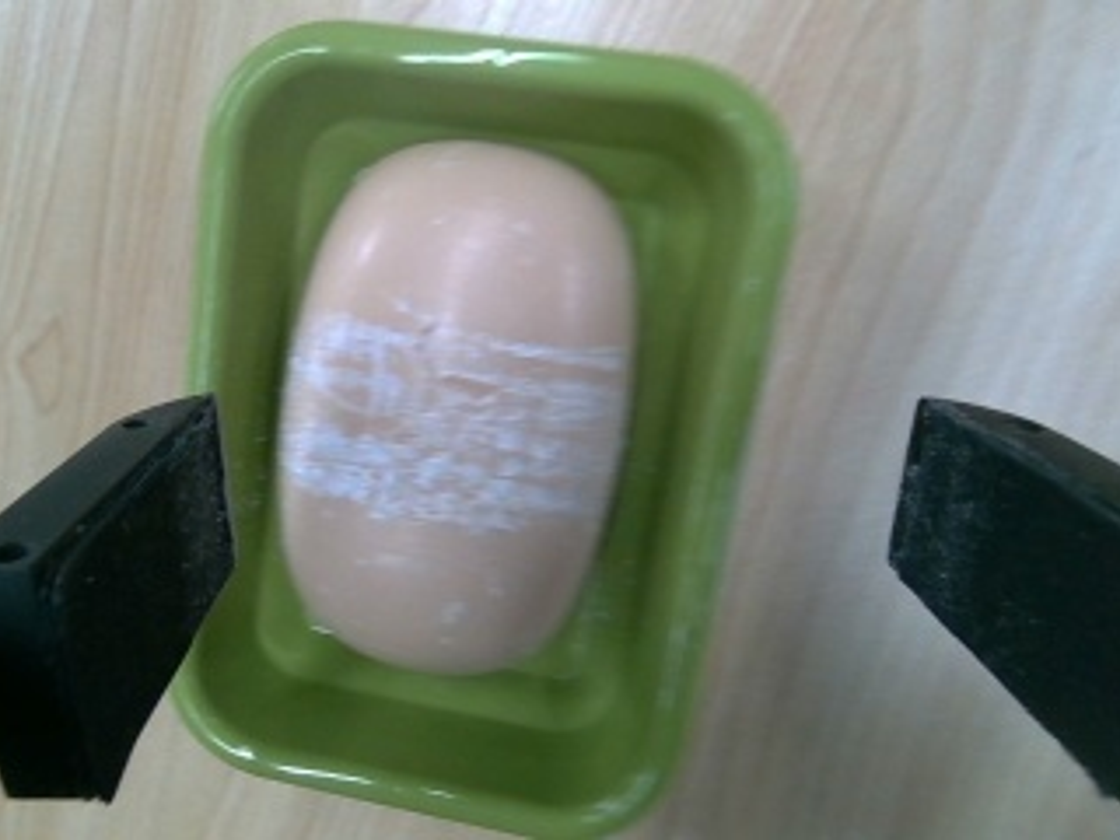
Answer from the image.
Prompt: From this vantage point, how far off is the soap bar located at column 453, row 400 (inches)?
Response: It's 4.6 inches away.

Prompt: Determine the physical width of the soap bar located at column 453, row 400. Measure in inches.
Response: 2.2 inches wide.

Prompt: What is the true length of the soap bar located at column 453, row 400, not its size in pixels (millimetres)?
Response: 86 millimetres, roughly.

